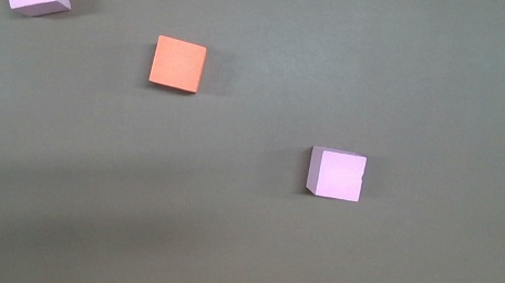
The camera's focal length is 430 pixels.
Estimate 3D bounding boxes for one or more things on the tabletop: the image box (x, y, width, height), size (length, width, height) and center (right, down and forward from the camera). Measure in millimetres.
pink cube: [307, 146, 60, 55]; [67, 63, 61]; [111, 42, 610] mm

